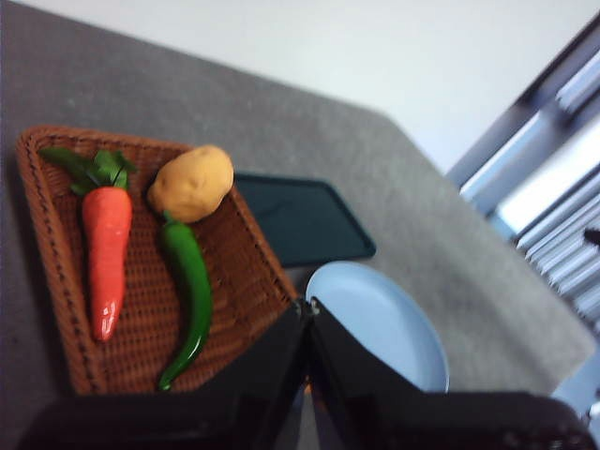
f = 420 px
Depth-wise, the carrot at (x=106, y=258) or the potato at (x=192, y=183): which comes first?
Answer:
The carrot.
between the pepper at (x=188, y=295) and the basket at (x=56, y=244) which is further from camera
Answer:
The pepper.
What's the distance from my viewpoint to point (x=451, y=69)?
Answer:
120.4 centimetres.
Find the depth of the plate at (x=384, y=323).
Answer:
54.4 centimetres.
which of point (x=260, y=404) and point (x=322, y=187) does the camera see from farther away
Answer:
Point (x=322, y=187).
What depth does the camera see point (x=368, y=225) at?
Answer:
71.0 centimetres.
